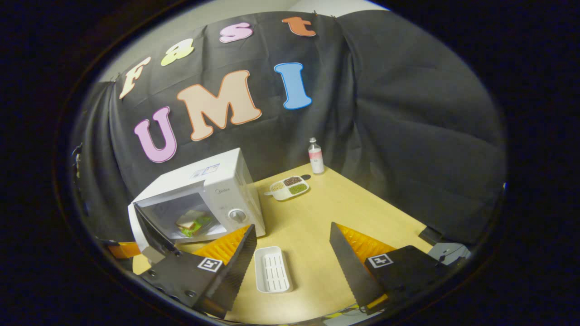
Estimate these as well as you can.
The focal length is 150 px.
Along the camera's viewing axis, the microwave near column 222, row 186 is 30.5cm out.
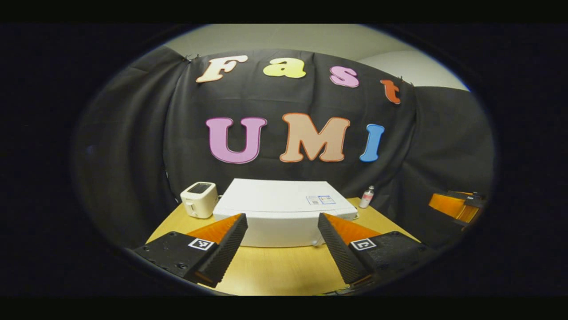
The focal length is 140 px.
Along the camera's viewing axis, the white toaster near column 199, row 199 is 50.8cm out.
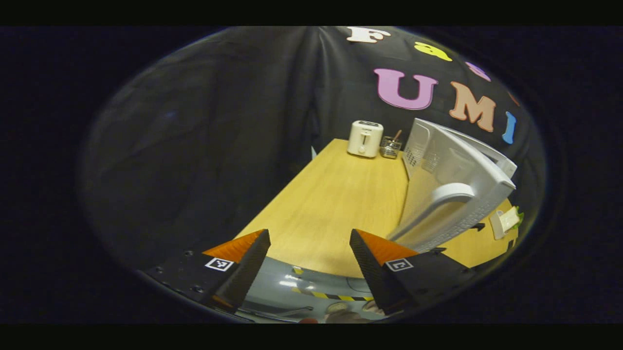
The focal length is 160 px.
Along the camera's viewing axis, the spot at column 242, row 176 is 49.1cm out.
